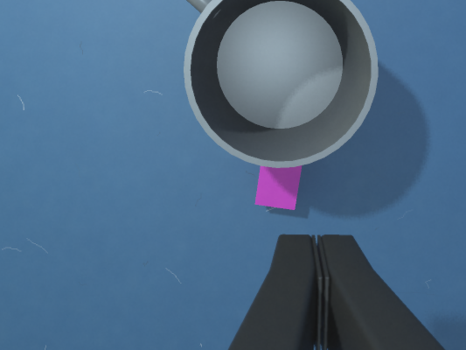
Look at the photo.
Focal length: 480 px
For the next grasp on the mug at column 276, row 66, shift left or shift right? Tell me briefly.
Left, no doubt.
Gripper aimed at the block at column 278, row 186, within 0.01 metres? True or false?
false
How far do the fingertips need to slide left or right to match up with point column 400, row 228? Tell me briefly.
For point column 400, row 228: 0.073 metres to the right.
